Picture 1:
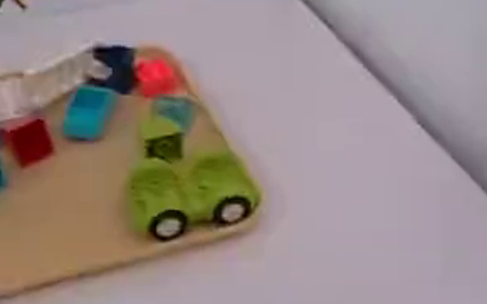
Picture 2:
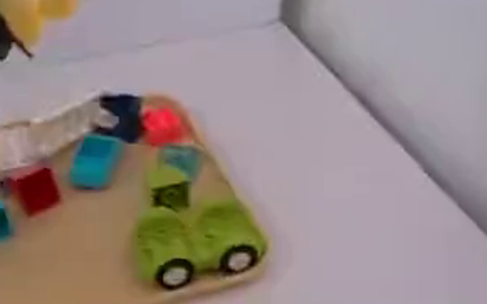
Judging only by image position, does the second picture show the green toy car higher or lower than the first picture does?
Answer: lower
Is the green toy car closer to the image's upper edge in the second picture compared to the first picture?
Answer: no
